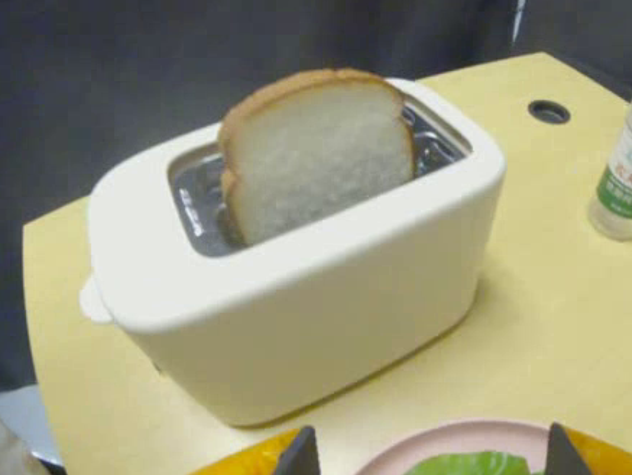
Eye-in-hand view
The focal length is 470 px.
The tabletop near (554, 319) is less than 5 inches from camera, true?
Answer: No
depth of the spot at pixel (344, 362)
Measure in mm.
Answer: 280 millimetres
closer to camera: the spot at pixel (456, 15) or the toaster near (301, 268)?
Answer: The toaster near (301, 268)
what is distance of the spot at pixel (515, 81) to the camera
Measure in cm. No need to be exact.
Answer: 59 centimetres
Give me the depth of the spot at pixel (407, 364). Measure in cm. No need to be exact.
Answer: 33 centimetres
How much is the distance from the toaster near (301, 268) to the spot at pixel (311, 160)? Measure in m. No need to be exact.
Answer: 0.06 metres
